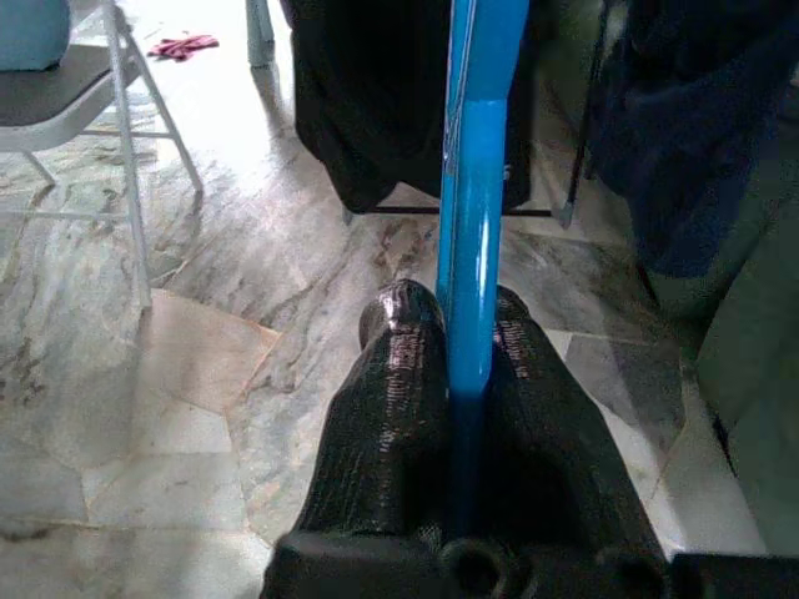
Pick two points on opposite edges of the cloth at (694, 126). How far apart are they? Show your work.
Physical size ≈ 22.0 cm
Edge pixels: (596, 91), (758, 150)
Apparent size = √((758 - 596)² + (150 - 91)²) = 172 px
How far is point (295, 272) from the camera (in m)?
1.06
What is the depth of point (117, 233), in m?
1.11
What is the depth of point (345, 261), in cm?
108.9
